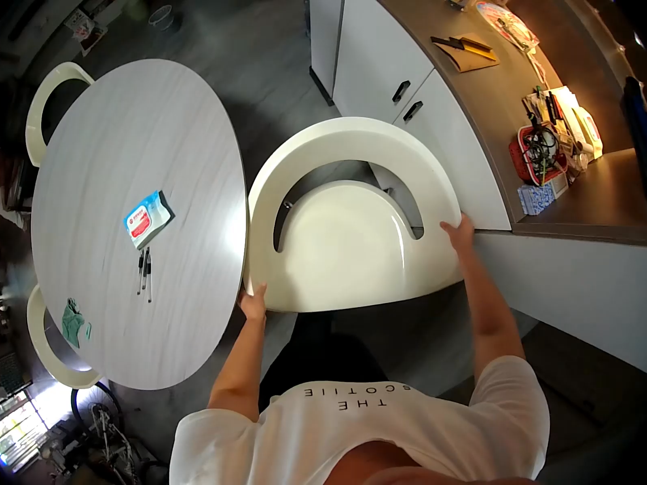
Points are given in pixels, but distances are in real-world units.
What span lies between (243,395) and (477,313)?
45.5 cm

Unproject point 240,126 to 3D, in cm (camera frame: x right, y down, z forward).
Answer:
(-47.5, -67.4, 126.3)

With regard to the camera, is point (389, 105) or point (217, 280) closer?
point (217, 280)

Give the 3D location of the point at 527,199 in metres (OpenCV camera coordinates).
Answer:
(0.416, -0.084, 0.369)

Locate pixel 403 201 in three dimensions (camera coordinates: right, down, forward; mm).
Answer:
(350, -176, 1033)

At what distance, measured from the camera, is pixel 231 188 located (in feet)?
1.77

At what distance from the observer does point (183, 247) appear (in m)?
0.55

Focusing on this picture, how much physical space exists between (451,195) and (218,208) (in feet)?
1.86

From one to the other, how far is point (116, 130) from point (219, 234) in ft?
1.69

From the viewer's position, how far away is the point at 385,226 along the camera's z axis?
805mm

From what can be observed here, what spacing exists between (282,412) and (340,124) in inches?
23.23

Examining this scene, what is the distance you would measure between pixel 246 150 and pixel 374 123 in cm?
96.2

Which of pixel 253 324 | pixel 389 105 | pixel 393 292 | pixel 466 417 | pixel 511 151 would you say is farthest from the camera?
pixel 393 292

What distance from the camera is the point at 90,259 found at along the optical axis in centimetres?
52.0

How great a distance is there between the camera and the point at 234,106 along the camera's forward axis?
48.79 inches

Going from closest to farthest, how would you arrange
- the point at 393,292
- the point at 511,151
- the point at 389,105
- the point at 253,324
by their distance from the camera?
the point at 511,151, the point at 253,324, the point at 389,105, the point at 393,292

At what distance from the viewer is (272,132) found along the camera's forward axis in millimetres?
1291

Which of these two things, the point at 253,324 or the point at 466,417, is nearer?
the point at 466,417

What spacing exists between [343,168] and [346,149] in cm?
68.6

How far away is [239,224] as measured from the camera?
1.793ft

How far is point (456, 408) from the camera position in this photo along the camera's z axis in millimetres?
219

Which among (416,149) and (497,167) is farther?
(416,149)

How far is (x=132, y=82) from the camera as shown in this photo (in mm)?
485
